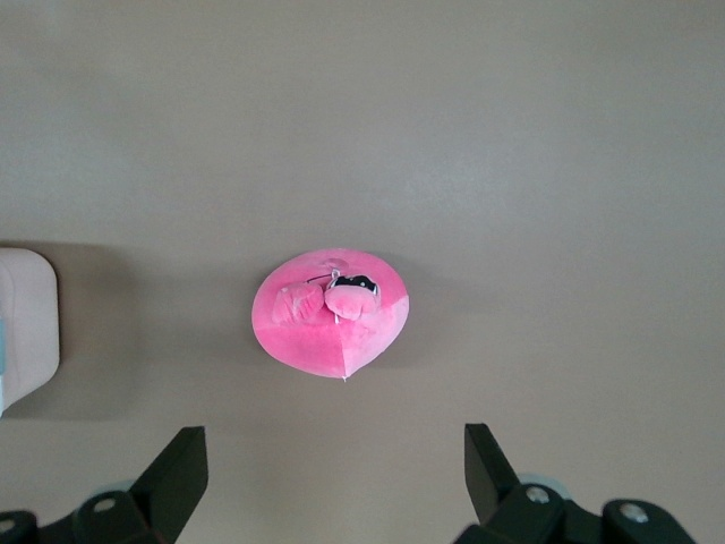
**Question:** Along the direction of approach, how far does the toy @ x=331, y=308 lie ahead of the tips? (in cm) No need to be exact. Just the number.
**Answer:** 28

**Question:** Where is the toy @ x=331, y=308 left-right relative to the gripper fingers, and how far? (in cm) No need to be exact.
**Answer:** left 2

